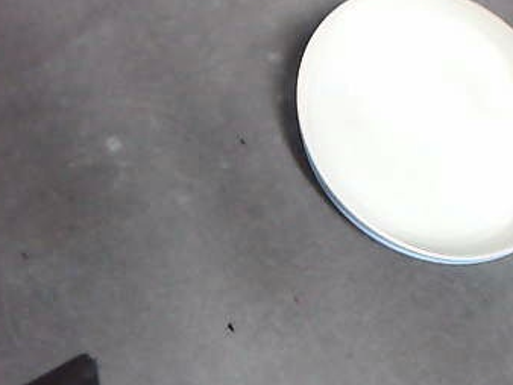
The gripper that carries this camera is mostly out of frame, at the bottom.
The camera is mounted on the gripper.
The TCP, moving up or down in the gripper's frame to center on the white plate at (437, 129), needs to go 48 millimeters down.
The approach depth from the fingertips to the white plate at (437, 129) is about 367 millimeters.
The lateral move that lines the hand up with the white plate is 56 millimeters right.
